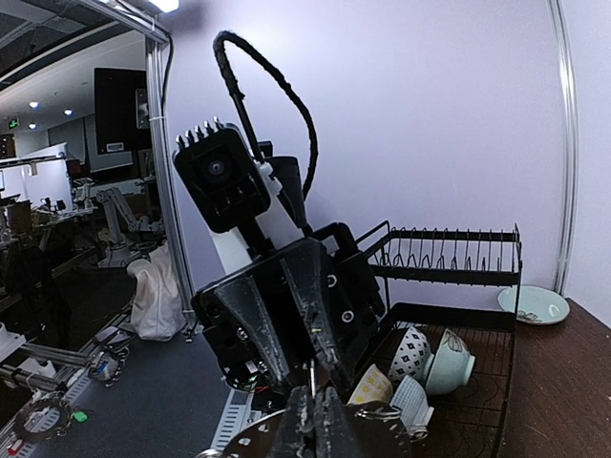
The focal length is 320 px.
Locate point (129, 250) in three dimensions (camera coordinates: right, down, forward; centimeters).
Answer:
(-74.9, 10.0, 120.5)

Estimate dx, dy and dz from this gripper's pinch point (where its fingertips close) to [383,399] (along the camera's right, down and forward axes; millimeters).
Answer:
(100, 184, 304)

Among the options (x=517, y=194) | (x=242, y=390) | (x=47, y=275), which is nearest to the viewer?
(x=242, y=390)

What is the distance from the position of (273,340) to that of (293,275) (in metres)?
0.035

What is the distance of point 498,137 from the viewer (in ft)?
2.179

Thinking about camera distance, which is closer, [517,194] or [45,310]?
[517,194]

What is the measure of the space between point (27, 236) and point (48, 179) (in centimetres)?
98.9

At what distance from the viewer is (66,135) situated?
14.151 ft

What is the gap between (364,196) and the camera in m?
0.713

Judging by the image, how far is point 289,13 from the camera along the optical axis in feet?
1.993

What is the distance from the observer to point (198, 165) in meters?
0.145

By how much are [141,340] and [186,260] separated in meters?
0.241

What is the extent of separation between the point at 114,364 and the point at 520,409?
0.826 metres

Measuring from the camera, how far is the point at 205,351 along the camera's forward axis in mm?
668

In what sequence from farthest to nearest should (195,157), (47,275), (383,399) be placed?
(47,275)
(383,399)
(195,157)

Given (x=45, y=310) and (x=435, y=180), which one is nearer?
(x=435, y=180)

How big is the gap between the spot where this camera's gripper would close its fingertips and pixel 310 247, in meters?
0.081

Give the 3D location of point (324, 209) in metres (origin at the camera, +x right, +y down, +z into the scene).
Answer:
(0.033, -0.038, 0.726)

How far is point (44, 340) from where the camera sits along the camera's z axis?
5.488 feet

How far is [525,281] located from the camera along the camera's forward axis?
75.3 centimetres

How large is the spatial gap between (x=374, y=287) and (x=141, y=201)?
4.528m

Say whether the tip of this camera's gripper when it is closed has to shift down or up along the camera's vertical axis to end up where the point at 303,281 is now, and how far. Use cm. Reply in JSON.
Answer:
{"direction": "up", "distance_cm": 3.1}

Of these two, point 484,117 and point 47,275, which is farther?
point 47,275

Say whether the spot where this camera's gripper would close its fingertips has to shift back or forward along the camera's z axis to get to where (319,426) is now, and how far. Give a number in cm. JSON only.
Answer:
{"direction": "back", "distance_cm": 2.2}

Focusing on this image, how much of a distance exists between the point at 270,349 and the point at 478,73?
77.1 cm

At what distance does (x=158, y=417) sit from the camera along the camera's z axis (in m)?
0.465

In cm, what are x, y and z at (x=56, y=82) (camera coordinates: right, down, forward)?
(-342.8, -195.5, 316.0)
